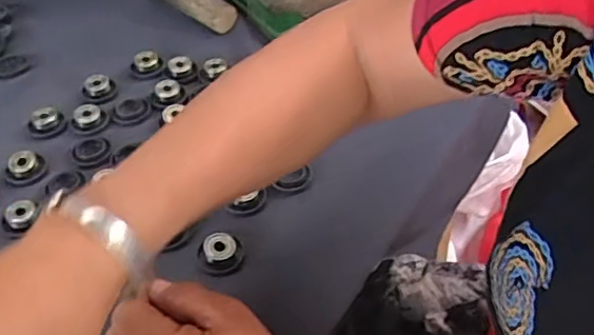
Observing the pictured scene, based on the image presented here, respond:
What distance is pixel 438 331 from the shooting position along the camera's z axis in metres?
0.482

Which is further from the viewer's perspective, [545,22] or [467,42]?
[467,42]

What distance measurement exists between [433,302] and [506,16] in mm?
264

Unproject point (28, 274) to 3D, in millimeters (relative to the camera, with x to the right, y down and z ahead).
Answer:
(-105, 42, 243)

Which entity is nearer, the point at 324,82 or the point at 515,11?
the point at 515,11

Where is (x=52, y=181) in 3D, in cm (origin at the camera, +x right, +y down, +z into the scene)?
(-19.6, 1.1, 49.6)

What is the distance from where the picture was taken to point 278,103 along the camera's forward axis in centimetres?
33.2

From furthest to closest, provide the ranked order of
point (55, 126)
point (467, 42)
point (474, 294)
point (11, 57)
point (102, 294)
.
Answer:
point (11, 57) > point (55, 126) > point (474, 294) > point (467, 42) > point (102, 294)

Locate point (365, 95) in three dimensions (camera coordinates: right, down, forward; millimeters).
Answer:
(41, -43, 373)

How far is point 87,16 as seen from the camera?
26.12 inches

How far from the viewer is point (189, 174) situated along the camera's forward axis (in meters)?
0.295

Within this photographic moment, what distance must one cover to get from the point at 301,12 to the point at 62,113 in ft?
0.819

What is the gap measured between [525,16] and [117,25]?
1.548 ft

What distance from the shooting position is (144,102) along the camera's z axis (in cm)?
56.1

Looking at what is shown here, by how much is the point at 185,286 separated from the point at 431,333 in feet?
0.727

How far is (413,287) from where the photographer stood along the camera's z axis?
49.3 cm

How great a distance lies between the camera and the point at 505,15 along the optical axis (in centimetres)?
29.0

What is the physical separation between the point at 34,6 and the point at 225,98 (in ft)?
1.444

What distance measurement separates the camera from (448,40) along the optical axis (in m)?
0.314

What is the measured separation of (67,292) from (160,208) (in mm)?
57

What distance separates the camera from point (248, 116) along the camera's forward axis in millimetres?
322

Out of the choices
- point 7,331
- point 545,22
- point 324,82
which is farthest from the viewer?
point 324,82
